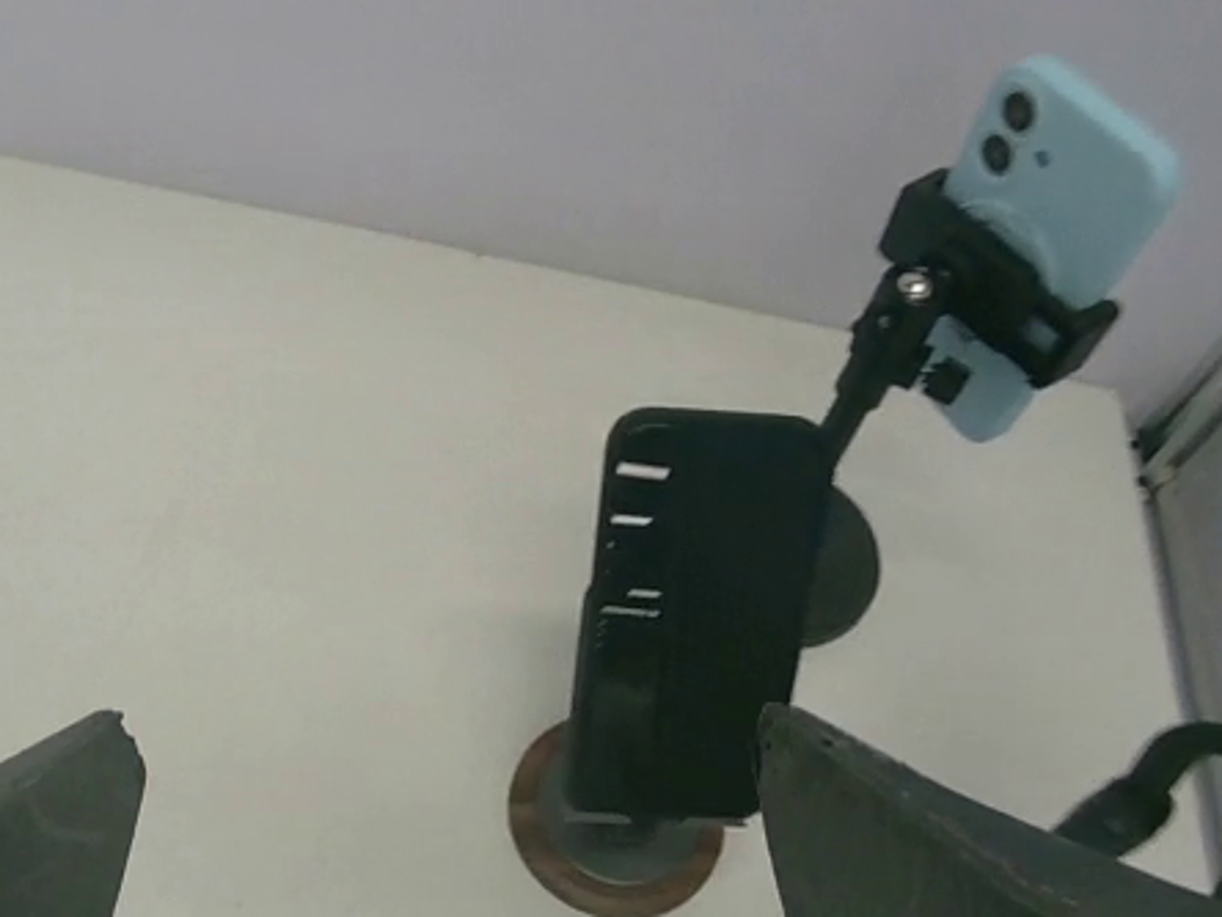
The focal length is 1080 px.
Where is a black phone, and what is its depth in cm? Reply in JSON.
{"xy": [714, 497], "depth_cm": 35.4}
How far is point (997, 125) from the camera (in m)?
0.384
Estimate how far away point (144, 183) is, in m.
0.677
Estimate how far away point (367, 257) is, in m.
0.652
